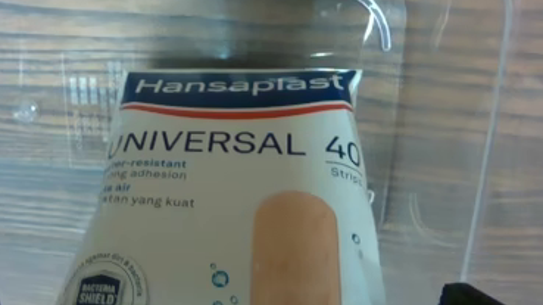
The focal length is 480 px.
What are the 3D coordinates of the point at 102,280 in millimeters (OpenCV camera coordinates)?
(-38, 28, 103)

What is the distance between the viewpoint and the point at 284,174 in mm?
118

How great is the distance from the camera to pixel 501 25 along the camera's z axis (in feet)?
0.581

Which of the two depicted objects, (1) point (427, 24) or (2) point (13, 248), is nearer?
(1) point (427, 24)

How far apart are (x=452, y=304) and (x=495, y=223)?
119mm

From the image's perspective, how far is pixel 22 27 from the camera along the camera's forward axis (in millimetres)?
176

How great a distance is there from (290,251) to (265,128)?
0.114ft

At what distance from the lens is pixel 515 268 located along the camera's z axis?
208mm

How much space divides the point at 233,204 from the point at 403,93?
0.098m

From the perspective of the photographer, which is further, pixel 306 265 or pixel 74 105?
pixel 74 105

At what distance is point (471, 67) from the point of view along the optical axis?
18.2 centimetres

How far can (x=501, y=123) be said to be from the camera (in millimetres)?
188

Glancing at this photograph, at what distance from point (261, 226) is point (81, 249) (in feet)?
0.141

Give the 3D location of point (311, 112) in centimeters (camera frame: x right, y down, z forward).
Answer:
(1.0, -1.1, 13.1)

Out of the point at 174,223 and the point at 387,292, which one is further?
the point at 387,292

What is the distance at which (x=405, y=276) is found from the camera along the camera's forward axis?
8.26 inches

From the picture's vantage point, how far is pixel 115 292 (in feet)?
0.332

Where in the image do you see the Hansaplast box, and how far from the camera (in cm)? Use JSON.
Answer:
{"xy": [230, 211], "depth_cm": 11.3}
